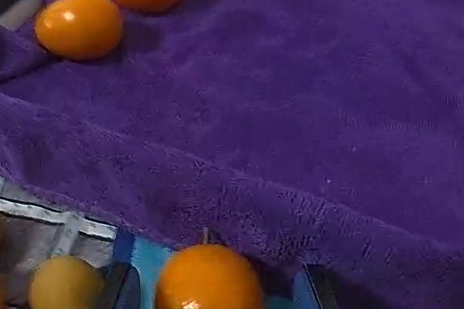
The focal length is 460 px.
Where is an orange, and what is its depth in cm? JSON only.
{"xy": [208, 302], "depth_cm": 11.2}
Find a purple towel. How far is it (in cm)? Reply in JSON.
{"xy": [328, 105], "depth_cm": 18.1}
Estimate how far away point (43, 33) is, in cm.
19.4
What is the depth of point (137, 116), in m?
0.181
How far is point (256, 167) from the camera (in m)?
0.162
